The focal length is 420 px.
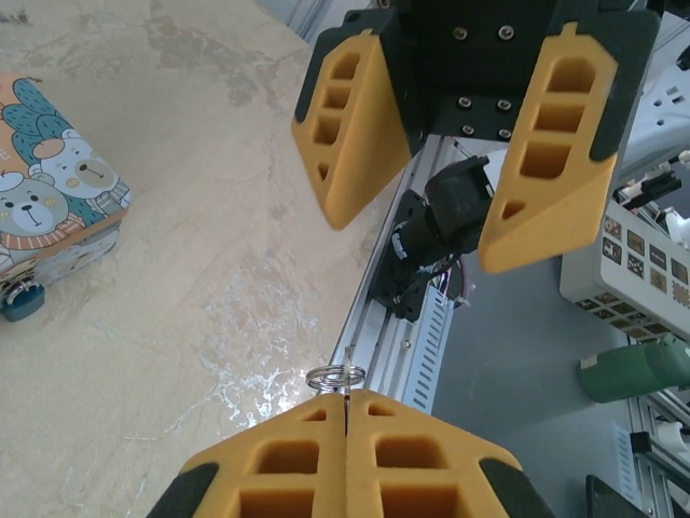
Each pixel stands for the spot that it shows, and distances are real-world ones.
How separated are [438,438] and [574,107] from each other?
3.55 inches

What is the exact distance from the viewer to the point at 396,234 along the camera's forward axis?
527mm

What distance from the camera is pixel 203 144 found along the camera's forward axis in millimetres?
454

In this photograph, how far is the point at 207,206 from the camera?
1.384ft

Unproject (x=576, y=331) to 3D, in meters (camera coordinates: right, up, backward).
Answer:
(0.390, -0.125, -0.689)

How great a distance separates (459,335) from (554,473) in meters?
0.205

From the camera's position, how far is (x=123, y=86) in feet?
1.413

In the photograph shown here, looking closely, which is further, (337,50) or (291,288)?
(291,288)

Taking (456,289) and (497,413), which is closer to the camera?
(497,413)

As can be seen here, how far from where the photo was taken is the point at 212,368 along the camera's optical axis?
1.158 ft

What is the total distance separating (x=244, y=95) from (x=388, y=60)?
1.372 feet

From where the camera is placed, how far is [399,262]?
51.8cm

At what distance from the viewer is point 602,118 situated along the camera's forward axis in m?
0.103

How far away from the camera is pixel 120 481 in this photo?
28.5 centimetres

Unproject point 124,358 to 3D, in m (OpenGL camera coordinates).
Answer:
(-0.166, -0.079, -0.321)

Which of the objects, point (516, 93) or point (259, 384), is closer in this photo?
point (516, 93)

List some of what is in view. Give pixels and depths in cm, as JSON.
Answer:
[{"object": "small blue padlock", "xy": [23, 301], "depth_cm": 28.1}, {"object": "bear-printed tin box", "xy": [49, 200], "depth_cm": 27.2}]

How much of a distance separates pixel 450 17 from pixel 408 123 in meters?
0.042
